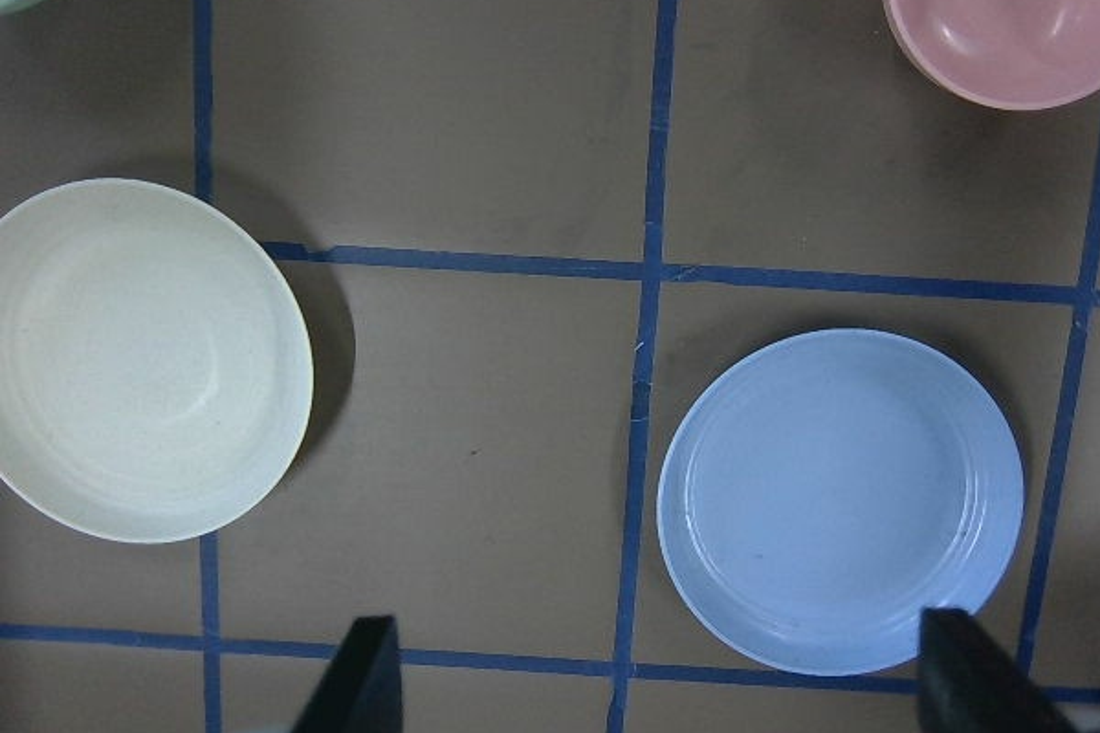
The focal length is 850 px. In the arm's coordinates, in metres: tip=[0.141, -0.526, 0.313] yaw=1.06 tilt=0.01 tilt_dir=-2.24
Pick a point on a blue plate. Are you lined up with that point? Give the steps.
Blue plate: pixel (840, 481)
Spot straight below the gripper: (621, 364)
Error right in the picture ≈ 0.124 m
Error up in the picture ≈ -0.069 m
Picture right, in the arm's axes = (cos(yaw), sin(yaw)) = (cos(1.06), sin(1.06)) = (0.489, 0.872)
Picture up, in the arm's axes = (-sin(yaw), cos(yaw)) = (-0.872, 0.489)
Move = error right × picture right + error up × picture up = 0.124 × (0.489, 0.872) + (-0.069) × (-0.872, 0.489) = (0.121, 0.074) m
Goal = tip + move = (0.141, -0.526) + (0.121, 0.074) = (0.262, -0.452) m
Length of the move = √(0.121² + 0.074²) = 0.142 m
Lined up (within 0.02 m)? 0.142 ≥ 0.02, so no
